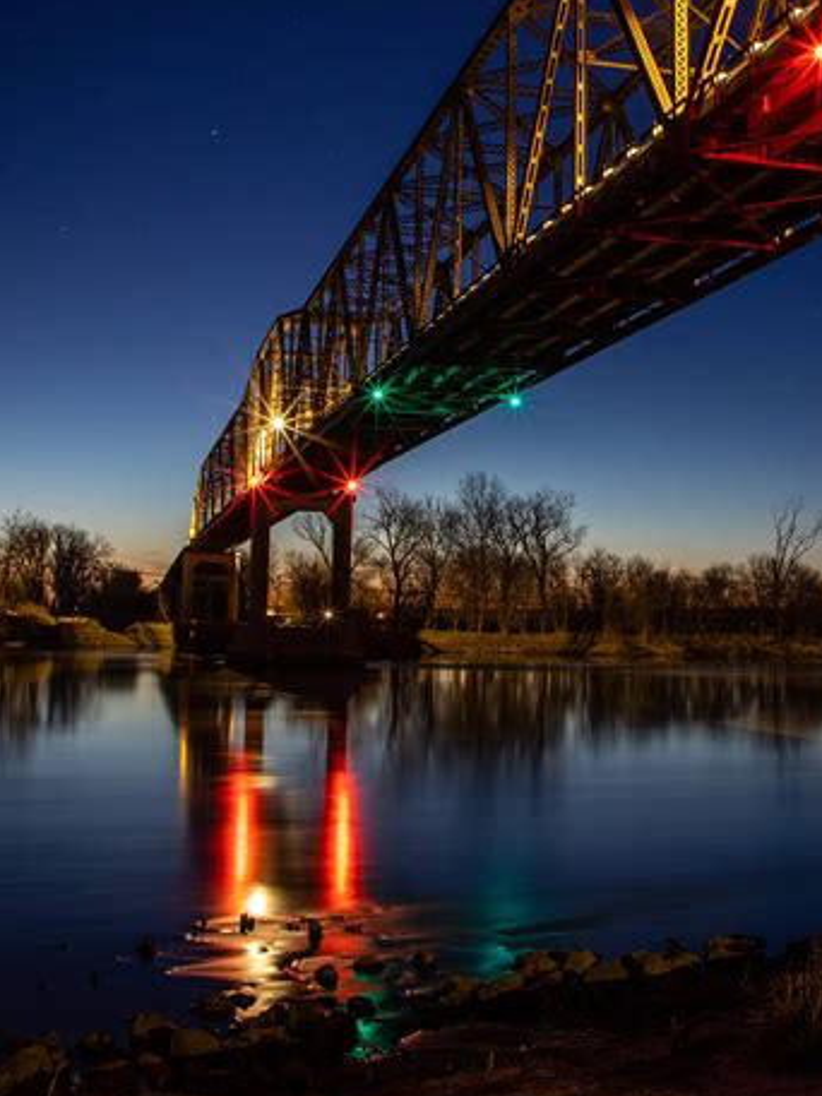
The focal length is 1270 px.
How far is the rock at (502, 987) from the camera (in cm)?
923.4
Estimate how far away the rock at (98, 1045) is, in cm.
808.6
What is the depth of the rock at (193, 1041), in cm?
783.6
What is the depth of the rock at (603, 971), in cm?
976.6
